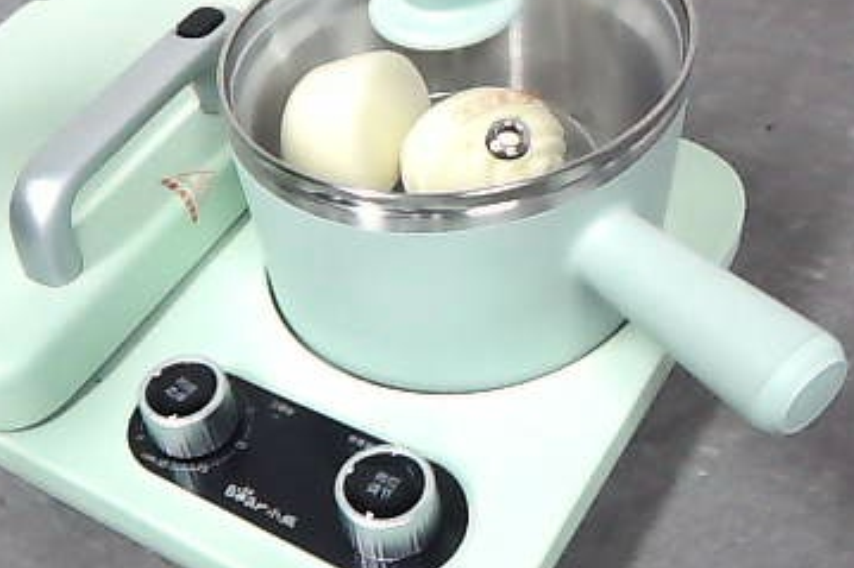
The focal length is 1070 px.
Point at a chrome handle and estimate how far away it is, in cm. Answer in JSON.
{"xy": [177, 60], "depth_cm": 41.1}
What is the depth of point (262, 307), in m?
0.42
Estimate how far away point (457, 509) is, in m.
0.35
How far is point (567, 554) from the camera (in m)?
0.40
